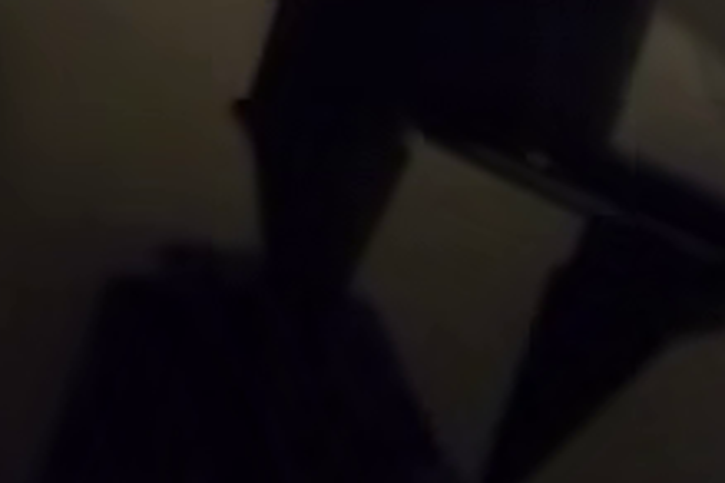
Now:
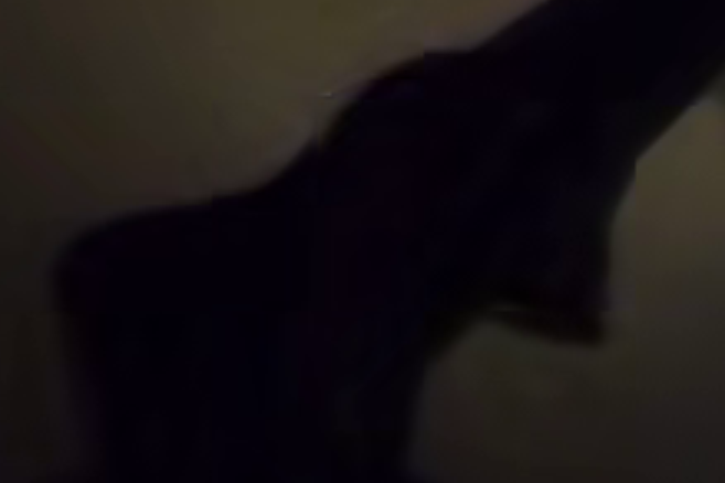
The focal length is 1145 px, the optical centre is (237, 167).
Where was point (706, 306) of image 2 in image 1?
hidden
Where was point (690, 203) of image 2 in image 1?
[642, 124]
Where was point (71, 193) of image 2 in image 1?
out of view
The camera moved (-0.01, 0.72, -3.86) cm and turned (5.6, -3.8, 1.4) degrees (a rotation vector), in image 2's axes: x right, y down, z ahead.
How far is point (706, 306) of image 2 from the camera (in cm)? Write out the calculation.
Match in image 1: hidden, so can't triangulate
Depth ~ 53.5 cm
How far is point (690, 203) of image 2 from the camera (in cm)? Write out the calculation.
Match in image 1: (642, 124)
Lens distortion: too large to triangulate
Depth ~ 57.2 cm
